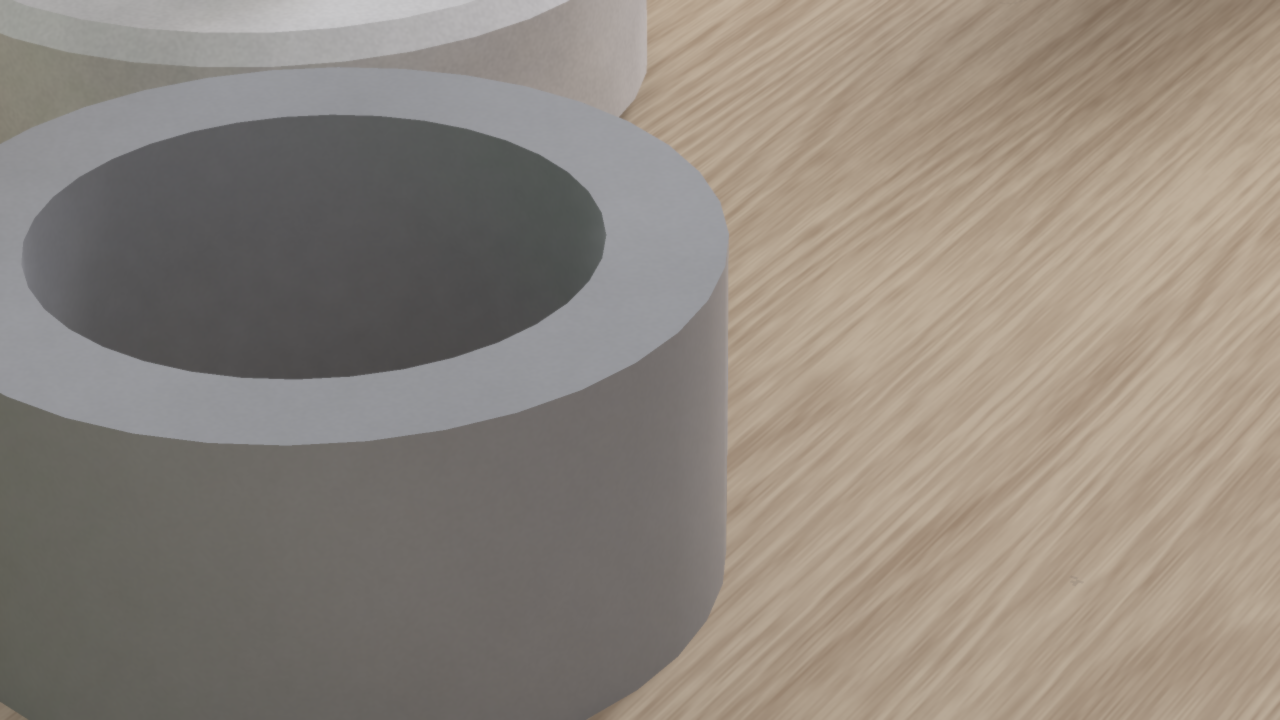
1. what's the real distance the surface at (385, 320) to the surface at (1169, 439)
Approximately 0.114m.
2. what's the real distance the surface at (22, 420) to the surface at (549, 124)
Approximately 0.099m.
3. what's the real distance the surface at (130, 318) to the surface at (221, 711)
Approximately 0.081m.
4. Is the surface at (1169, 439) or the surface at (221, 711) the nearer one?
The surface at (221, 711).
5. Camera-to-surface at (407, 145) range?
Approximately 0.526m.
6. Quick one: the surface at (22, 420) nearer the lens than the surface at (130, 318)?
Yep.
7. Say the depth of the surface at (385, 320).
Approximately 0.540m.
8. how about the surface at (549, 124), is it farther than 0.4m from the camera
Yep.
